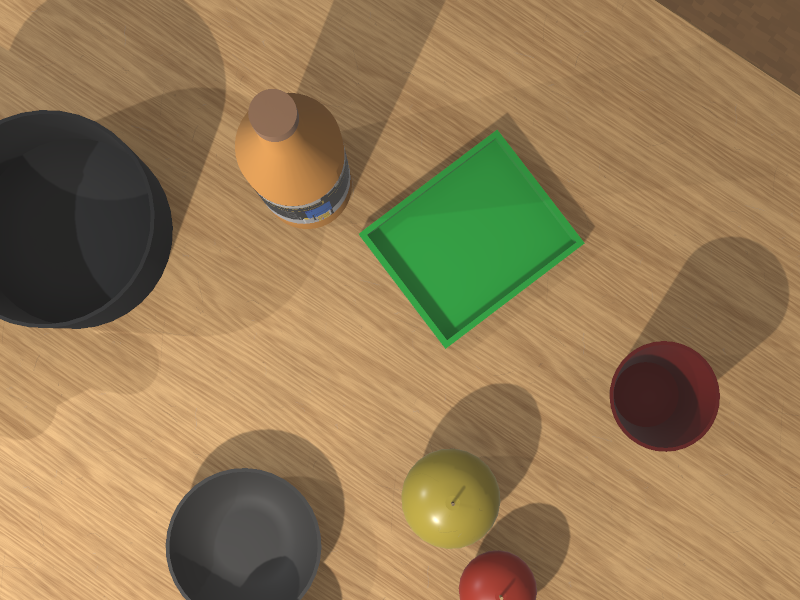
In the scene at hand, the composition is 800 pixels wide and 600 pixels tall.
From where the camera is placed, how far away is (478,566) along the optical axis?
1021 millimetres

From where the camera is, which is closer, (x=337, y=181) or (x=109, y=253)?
(x=337, y=181)

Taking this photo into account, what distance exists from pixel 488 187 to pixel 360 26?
0.177 meters

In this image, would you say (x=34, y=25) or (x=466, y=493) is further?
(x=34, y=25)

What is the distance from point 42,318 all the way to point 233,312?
0.160 m

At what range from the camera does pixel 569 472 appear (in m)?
1.070

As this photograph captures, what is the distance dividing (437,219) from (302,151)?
0.820 ft

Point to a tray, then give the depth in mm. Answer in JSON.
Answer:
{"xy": [471, 239], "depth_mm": 1078}

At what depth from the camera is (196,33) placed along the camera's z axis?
42.95 inches

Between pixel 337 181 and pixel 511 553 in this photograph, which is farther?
pixel 511 553

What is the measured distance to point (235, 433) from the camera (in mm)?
1072

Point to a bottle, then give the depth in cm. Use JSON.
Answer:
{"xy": [294, 158], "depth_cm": 85.2}

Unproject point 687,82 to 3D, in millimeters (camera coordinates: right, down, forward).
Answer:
(246, -186, 1089)

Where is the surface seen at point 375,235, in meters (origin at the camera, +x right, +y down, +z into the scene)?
(-0.021, -0.055, 1.078)

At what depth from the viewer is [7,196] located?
107.9cm

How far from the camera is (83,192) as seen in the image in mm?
1079

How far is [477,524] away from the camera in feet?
3.288

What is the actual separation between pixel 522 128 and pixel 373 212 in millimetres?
146

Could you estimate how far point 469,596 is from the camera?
1.016 m
